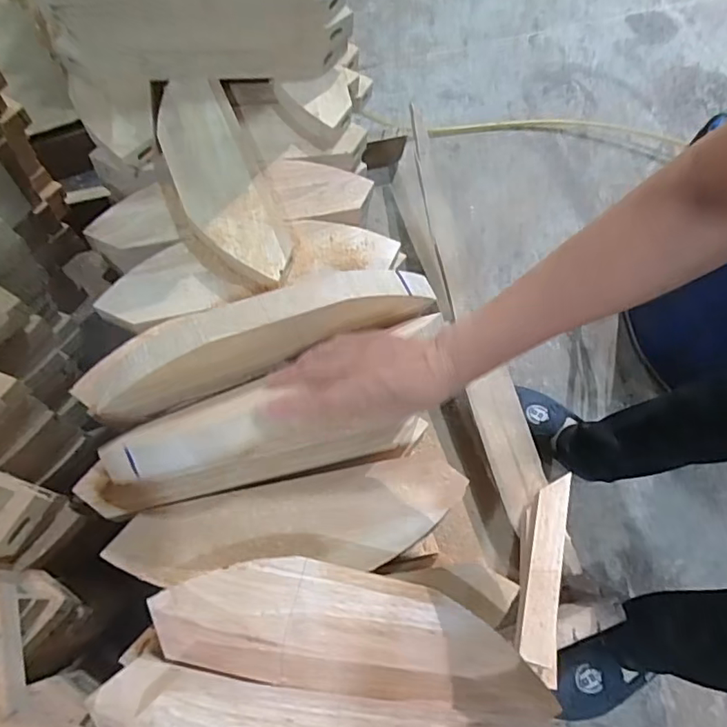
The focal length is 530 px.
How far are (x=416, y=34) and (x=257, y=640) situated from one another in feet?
4.573

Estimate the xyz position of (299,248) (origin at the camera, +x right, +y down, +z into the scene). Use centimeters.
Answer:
(-7.3, -12.9, 59.5)

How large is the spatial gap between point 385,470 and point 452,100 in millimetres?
1038

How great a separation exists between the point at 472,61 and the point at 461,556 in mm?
1142

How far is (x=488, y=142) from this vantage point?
1.191m

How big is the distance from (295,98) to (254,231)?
204mm

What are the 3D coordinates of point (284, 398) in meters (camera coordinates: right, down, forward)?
(-0.065, 0.029, 0.432)

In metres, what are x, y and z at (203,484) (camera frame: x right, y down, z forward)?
(-0.149, 0.113, 0.494)

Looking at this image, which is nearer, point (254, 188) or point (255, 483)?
point (255, 483)

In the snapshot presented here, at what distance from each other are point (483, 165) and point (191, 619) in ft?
3.479

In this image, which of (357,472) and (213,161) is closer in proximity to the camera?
(357,472)

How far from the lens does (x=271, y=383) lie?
0.460m

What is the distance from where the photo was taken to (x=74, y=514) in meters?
0.579

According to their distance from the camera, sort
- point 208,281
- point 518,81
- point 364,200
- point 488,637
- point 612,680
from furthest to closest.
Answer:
point 518,81
point 612,680
point 364,200
point 208,281
point 488,637

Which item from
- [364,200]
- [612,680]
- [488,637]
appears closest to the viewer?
[488,637]

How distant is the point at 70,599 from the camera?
20.09 inches

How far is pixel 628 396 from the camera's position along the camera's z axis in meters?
0.987

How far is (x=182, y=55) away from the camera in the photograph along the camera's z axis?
621 mm

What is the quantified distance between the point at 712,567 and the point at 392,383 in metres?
0.763

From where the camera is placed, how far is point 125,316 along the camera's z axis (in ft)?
1.799

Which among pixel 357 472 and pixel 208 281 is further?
pixel 208 281

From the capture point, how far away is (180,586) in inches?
16.86

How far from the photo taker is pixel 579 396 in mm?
988
